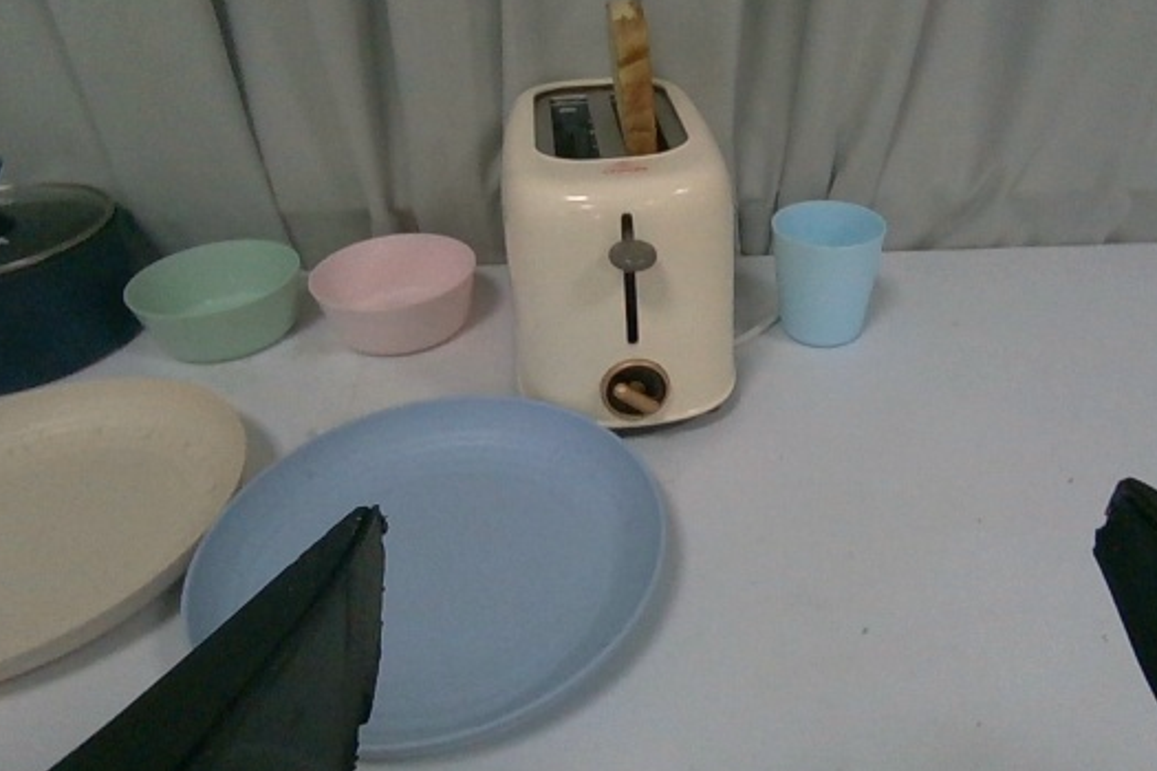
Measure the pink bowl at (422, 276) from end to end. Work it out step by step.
Actual size ≈ 11.2 cm
Edge pixels: (311, 294), (470, 294)
Size in the image = 470 − 311 = 159 px
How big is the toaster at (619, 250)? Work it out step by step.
Actual size ≈ 18.7 cm
Edge pixels: (619, 122), (619, 426)
Size in the image = 426 − 122 = 304 px
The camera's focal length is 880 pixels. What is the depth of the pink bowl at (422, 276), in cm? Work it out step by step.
Distance = focal length × actual size / size in the image = 880 × 11.2 / 159 = 62.0 cm
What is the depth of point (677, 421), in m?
0.544
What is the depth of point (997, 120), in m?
0.669
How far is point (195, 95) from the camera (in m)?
0.635
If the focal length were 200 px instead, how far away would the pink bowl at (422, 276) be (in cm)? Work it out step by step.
Distance = focal length × actual size / size in the image = 200 × 11.2 / 159 = 14.1 cm
